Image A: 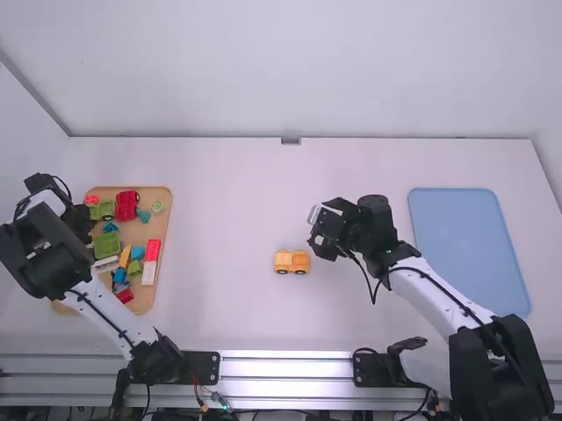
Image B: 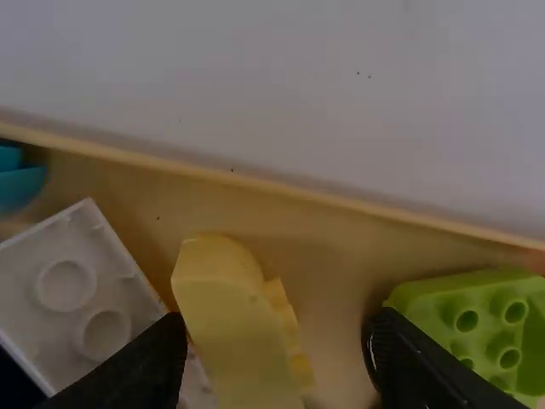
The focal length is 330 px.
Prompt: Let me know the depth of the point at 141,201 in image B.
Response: approximately 98 millimetres

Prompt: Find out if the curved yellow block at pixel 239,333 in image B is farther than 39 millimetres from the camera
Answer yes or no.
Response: yes

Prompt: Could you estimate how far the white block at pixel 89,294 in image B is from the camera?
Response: approximately 88 millimetres

